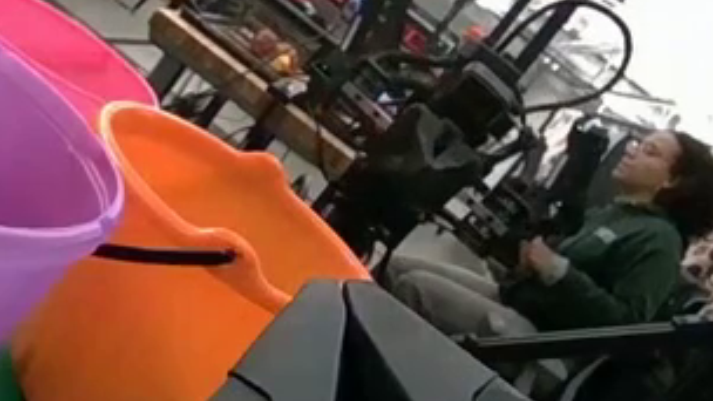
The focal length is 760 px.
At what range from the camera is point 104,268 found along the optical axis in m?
0.31

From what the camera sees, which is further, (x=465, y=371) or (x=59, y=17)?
(x=59, y=17)

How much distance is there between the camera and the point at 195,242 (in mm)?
282

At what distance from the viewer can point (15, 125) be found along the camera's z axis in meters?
0.31

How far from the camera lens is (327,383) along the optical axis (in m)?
0.07

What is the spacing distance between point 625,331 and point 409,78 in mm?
332

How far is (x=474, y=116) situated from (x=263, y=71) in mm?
1374

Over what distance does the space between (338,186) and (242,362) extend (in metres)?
0.70

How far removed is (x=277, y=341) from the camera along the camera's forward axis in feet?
0.27

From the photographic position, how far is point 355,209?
758 millimetres

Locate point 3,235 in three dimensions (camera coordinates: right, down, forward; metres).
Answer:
(-0.092, 0.009, 0.190)

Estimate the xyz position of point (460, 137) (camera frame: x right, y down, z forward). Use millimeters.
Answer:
(81, -51, 620)

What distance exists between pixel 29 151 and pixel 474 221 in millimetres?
406

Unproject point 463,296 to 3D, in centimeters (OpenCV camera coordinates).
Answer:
(28.6, 26.4, 213.9)

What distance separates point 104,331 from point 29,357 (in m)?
0.05

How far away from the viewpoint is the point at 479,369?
0.08 m

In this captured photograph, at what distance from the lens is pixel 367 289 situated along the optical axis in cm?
10.2

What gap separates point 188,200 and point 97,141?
0.13 metres

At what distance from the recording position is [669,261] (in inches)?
82.47
